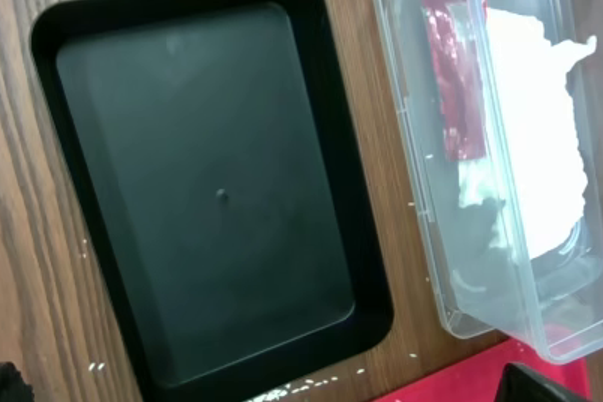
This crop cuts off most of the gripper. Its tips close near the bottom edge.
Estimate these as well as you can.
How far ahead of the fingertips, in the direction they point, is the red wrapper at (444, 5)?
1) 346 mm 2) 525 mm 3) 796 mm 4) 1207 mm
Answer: 1)
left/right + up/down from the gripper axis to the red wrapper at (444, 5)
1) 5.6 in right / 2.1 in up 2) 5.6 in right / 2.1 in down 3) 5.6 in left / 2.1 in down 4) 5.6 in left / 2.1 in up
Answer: 1)
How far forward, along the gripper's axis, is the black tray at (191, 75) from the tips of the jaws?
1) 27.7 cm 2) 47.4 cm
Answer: 1)
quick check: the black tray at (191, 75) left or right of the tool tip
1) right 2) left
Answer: 2)
